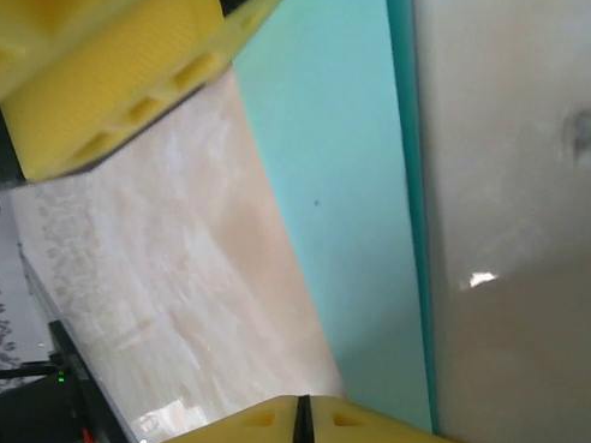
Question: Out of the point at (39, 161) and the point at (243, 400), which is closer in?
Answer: The point at (39, 161).

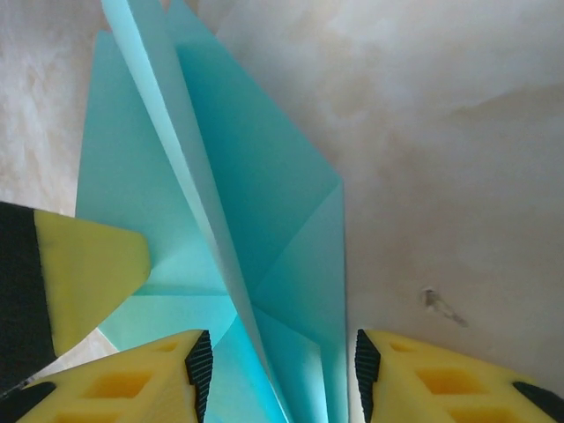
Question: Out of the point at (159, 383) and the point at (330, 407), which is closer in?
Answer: The point at (159, 383).

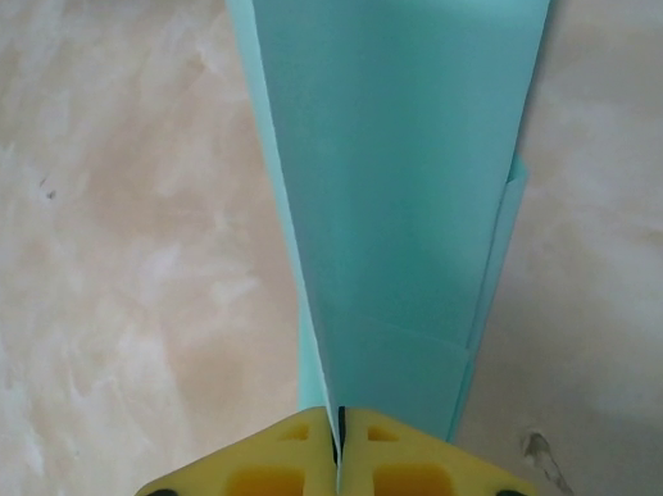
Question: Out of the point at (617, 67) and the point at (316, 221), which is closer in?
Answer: The point at (617, 67).

